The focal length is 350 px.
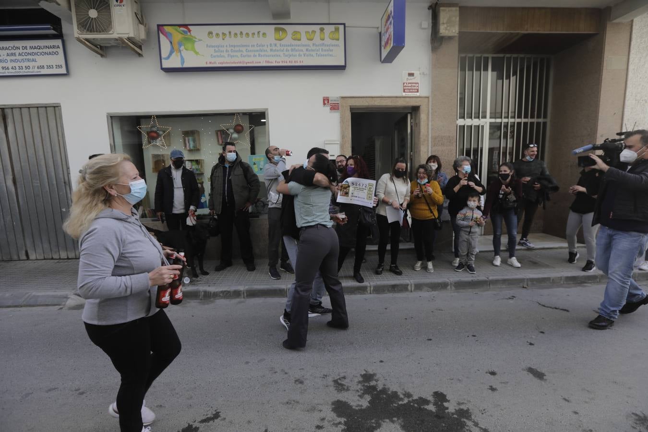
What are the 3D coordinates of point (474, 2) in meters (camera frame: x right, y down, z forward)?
(2.77, -3.94, 6.51)

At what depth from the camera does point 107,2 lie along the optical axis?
19.1 ft

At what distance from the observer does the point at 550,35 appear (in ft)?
22.9

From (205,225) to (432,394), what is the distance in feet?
14.1

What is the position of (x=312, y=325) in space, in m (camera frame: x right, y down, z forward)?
(-0.13, 1.26, 4.06)

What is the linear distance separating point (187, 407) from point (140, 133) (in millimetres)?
5903

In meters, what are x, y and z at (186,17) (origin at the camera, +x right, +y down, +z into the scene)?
(-2.48, -3.58, 6.38)

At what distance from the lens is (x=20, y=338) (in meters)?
3.97

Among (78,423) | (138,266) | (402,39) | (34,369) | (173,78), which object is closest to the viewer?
(138,266)

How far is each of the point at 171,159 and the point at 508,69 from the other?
7457 mm

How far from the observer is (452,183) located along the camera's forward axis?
5977mm

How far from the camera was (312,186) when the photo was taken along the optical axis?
3492mm

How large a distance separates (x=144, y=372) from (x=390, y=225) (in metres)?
4.33

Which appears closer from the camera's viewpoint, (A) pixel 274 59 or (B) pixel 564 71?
(A) pixel 274 59

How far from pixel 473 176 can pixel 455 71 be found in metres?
2.24

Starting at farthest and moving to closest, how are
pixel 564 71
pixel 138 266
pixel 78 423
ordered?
pixel 564 71, pixel 78 423, pixel 138 266

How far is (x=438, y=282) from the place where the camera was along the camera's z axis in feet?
17.5

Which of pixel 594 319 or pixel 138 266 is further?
pixel 594 319

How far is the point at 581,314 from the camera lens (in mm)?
4281

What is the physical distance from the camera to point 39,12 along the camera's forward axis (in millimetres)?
6500

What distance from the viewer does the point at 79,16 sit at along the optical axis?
5.79 m

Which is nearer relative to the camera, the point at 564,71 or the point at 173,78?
the point at 173,78

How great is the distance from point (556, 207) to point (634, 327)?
180 inches
